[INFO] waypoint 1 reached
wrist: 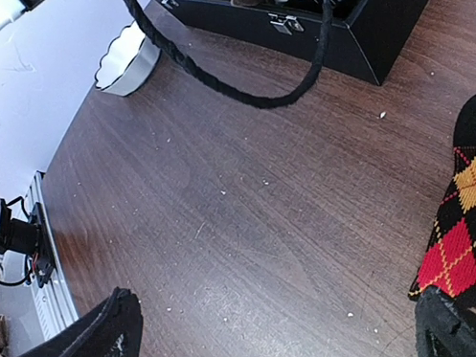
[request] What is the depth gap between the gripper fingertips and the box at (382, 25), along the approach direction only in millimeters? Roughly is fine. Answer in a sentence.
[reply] The along-axis distance from the fingertips to the box at (382, 25) works out to 176 mm.
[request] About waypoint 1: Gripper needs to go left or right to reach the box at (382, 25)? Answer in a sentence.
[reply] The side of the gripper that the box at (382, 25) is on is the right.
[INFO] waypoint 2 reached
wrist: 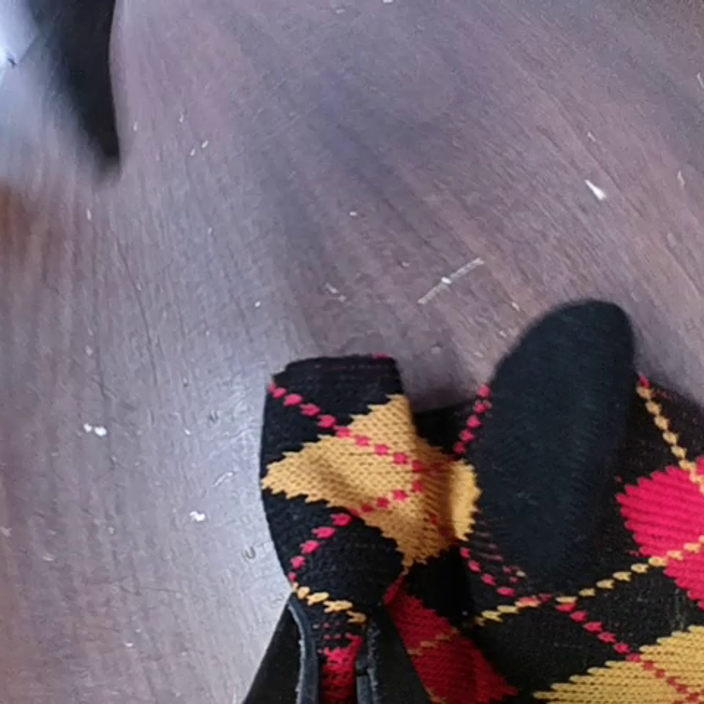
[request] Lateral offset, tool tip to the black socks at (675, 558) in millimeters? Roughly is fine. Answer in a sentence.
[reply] The left-right offset of the black socks at (675, 558) with respect to the end effector is 62 mm right.
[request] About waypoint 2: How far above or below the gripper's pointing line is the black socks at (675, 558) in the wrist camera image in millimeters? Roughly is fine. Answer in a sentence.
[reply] According to the wrist camera, the black socks at (675, 558) sit relative to the claw's center line at 23 mm up.
